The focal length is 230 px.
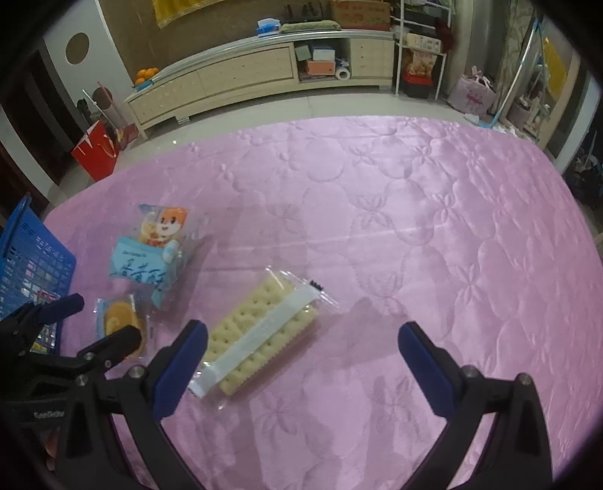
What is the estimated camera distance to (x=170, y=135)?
1095 mm

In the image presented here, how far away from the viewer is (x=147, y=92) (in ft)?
2.855

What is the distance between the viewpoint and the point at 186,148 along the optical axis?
262 mm

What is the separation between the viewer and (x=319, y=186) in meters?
0.199

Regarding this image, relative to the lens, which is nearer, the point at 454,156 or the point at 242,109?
the point at 454,156

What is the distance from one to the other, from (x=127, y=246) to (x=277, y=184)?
149mm

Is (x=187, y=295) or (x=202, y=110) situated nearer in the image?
(x=187, y=295)

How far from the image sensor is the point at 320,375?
13.1cm

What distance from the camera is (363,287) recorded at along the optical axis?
0.154m

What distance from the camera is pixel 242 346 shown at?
0.129 m

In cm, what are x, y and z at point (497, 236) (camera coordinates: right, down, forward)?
(17.9, -1.9, 15.5)

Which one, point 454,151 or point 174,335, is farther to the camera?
point 454,151

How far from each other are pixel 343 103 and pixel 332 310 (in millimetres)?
1209

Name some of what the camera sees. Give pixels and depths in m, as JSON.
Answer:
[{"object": "cracker pack", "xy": [264, 332], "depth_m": 0.134}, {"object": "cake packet", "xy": [117, 320], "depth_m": 0.136}]

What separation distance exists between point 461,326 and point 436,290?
0.033m

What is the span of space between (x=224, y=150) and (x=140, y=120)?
144.4 centimetres

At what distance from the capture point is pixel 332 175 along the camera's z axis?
0.667ft

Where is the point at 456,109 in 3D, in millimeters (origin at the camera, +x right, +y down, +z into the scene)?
(920, -879, 931)
